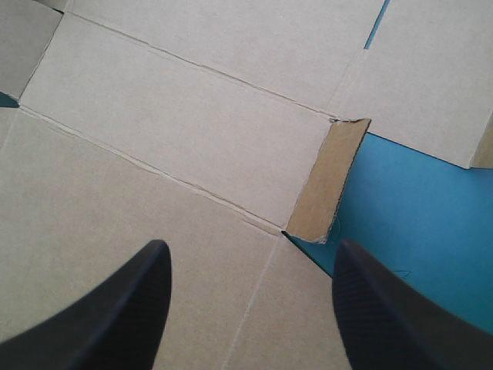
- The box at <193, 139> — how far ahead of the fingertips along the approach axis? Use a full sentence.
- Along where the gripper points, the separation between its tips and the box at <193, 139> is 21.3 cm.
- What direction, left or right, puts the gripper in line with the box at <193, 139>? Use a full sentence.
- The box at <193, 139> lies to the gripper's left.
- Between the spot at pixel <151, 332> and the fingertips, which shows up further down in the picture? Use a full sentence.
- The spot at pixel <151, 332> is further down in the picture.
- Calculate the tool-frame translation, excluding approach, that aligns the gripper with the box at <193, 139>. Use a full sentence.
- To center the box at <193, 139> on the tool axis, the gripper moves 4.7 cm left and 2.1 cm down.
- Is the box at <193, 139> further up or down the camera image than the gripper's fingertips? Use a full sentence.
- The box at <193, 139> is further up in the camera image.
